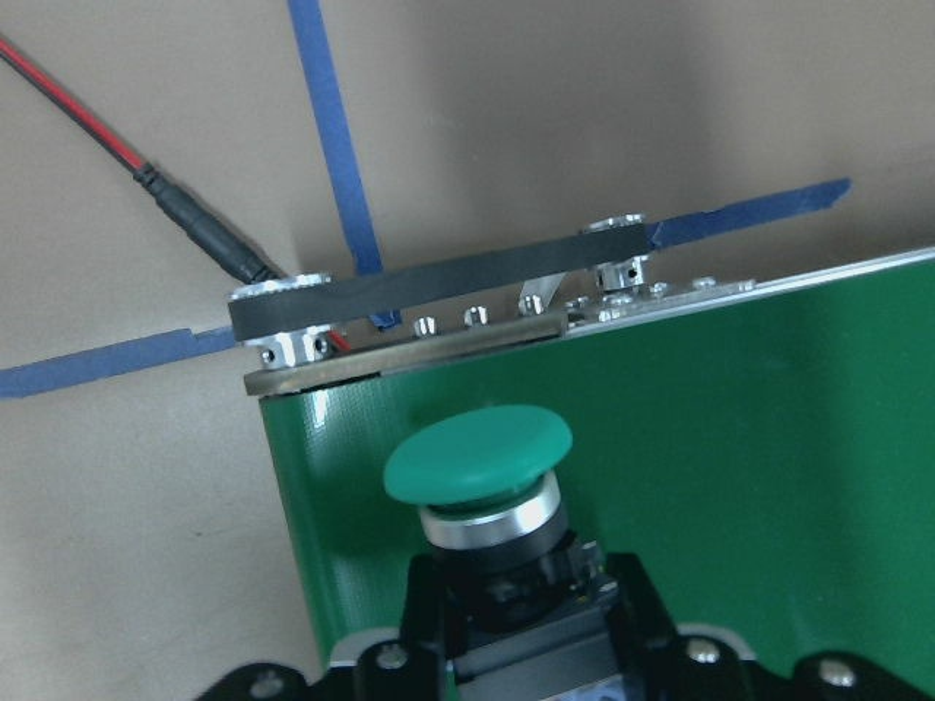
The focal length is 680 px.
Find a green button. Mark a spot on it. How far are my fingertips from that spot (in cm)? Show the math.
Where the fingertips would meet: pixel (523, 595), depth ≈ 16.0 cm
Green button: pixel (482, 453), depth ≈ 14.0 cm
Ahead = object depth - fingertip depth = 14.0 - 16.0 = -2.0 cm
Right of the fingertips ≈ -1.0 cm
Down from the fingertips ≈ -3.7 cm
Straight-line distance = √(ahead² + right² + down²) = √((-2.0)² + (-1.0)² + (-3.7)²) = 4.3 cm
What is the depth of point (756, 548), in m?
0.190
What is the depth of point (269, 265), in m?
0.228
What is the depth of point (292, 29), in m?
0.224
